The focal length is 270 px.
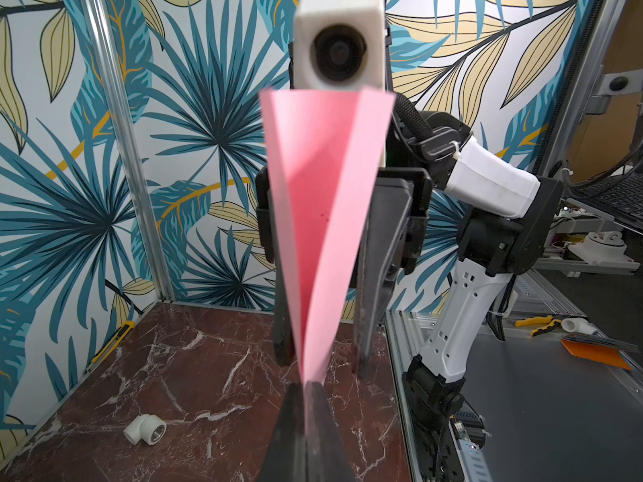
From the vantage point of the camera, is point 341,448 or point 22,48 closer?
point 341,448

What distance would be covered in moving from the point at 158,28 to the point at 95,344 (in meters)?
0.740

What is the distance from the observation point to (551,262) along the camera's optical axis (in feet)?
3.676

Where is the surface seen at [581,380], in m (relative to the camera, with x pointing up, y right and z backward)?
(-0.308, 0.606, -0.675)

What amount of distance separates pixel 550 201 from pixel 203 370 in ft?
2.391

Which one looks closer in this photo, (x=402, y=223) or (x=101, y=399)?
(x=402, y=223)

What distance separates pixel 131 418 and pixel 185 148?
0.599m

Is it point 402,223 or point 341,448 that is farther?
point 402,223

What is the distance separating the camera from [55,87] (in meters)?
0.521

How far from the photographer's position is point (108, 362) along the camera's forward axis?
63.2 centimetres

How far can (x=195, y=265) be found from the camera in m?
0.853

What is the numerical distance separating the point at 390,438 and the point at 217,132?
0.752 metres

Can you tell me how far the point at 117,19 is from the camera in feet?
1.938

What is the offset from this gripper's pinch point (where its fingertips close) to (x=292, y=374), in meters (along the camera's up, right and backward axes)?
(-0.250, -0.065, -0.547)

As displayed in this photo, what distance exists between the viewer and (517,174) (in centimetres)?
35.5

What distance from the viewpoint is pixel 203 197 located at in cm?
75.1

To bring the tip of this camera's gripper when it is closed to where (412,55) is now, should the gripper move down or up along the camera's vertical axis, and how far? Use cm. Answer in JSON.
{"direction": "up", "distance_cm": 41.8}

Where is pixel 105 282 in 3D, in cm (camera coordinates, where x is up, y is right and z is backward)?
(-10.3, -57.2, -67.0)

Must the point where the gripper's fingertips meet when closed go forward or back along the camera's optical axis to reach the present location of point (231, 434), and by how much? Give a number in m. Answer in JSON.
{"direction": "forward", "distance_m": 0.424}

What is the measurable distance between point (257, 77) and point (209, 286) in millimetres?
611

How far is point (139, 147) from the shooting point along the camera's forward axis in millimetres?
707

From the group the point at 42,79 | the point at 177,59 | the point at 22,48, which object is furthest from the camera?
the point at 177,59

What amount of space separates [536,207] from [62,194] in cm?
87.1

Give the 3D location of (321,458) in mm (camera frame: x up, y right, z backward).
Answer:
(-47, 0, -62)

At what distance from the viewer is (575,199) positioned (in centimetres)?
58.7

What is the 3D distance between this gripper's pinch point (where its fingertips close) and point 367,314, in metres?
0.037

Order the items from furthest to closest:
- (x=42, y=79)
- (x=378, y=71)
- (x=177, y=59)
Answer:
(x=177, y=59) > (x=42, y=79) > (x=378, y=71)
